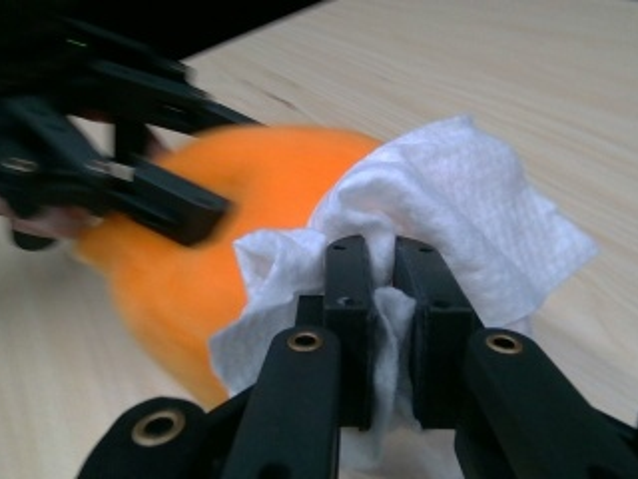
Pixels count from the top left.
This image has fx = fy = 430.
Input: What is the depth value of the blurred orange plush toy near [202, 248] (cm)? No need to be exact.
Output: roughly 14 centimetres
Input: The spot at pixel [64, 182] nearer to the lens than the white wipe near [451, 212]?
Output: no
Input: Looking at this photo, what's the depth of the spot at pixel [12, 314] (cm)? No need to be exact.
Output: roughly 25 centimetres
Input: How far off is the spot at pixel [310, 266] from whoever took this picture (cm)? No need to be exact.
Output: roughly 10 centimetres
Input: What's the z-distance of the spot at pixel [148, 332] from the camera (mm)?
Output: roughly 129 millimetres
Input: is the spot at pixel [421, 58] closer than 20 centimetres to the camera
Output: no
